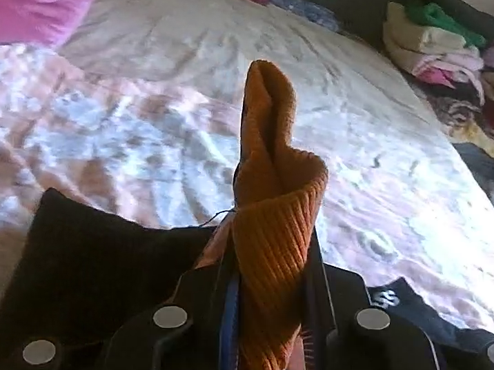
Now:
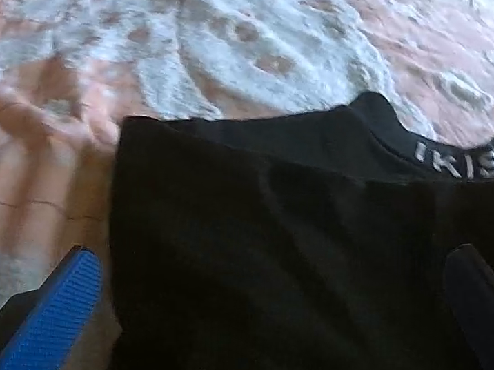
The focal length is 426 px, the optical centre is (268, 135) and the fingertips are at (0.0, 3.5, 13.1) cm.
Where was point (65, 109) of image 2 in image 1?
[105, 204]
